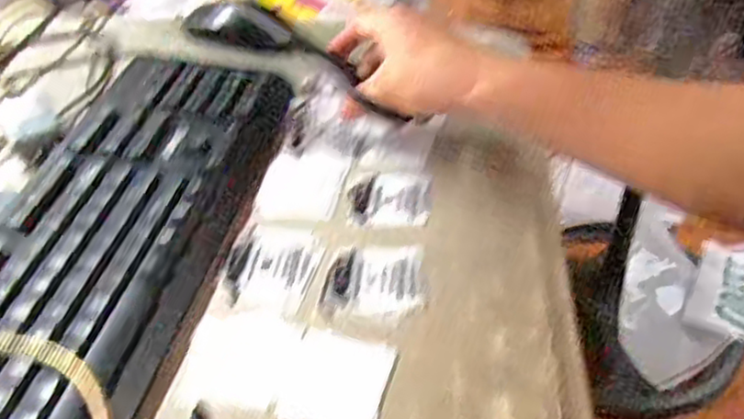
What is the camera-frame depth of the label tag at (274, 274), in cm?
44.1
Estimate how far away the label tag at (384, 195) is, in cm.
48.6
